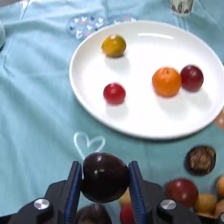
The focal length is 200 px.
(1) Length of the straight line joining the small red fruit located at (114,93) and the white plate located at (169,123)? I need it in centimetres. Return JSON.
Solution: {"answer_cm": 8.8}
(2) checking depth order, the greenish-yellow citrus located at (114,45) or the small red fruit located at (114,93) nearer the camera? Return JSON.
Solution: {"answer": "small red fruit"}
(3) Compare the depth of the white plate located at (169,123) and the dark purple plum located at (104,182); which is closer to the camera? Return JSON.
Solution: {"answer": "dark purple plum"}
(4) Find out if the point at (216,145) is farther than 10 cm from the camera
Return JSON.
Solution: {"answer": true}
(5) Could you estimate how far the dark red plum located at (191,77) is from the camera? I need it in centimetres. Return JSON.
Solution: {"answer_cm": 28.3}
